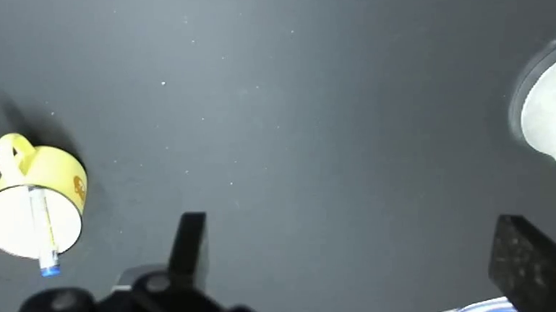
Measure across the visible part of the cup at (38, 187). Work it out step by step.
Actual size ≈ 12.0 cm
Edge pixels: (25, 257), (46, 145)
Size in pixels = √((46 - 25)² + (257 - 145)²) = 114 px
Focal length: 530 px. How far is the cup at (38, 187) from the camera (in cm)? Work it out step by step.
Depth = focal length × actual size / size in pixels = 530 × 12.0 / 114 = 55.8 cm
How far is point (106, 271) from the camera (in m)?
0.695
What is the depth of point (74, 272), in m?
0.688
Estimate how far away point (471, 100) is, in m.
0.638
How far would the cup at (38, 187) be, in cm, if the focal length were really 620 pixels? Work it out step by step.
Depth = focal length × actual size / size in pixels = 620 × 12.0 / 114 = 65.3 cm
